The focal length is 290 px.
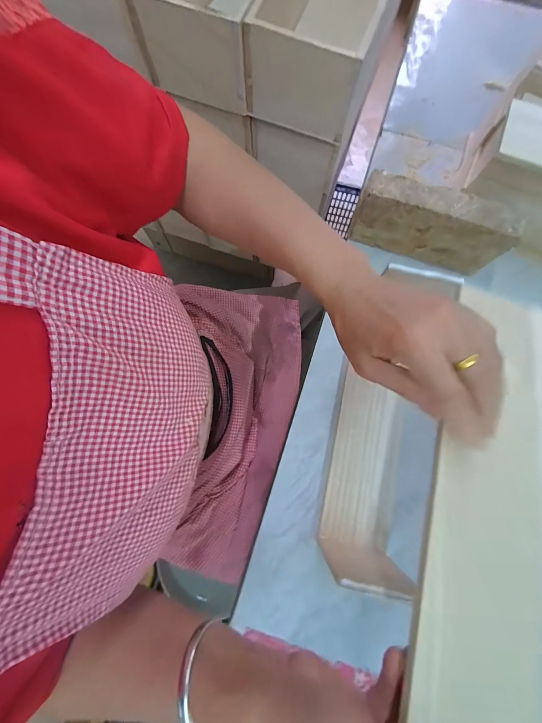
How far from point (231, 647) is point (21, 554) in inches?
6.61

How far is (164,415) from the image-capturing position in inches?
8.44

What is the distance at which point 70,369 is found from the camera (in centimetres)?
16.2

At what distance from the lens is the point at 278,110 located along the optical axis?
1.190 ft

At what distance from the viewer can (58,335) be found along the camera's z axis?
0.153 metres

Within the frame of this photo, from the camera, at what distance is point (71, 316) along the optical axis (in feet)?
0.526

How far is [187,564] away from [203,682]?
25.6 cm

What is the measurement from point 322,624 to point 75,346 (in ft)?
1.386

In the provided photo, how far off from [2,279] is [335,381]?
0.376m

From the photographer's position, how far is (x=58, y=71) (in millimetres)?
155

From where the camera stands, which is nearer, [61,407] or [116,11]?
[61,407]

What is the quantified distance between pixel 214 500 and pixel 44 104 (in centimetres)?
45.5

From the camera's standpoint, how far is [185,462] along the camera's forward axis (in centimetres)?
23.9

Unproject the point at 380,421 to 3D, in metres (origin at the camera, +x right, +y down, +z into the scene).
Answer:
(0.155, 0.085, 0.417)

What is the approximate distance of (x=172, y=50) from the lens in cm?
32.9

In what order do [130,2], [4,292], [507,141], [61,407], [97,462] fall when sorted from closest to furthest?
[4,292] < [61,407] < [97,462] < [130,2] < [507,141]

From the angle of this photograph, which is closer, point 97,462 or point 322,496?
point 97,462

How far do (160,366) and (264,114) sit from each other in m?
0.364

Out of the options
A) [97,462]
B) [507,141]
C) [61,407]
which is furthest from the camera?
[507,141]

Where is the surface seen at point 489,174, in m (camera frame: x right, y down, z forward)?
(0.296, -0.253, 0.398)

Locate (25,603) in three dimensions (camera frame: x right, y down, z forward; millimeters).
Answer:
(-128, 127, 154)

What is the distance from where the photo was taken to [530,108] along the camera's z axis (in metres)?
0.357
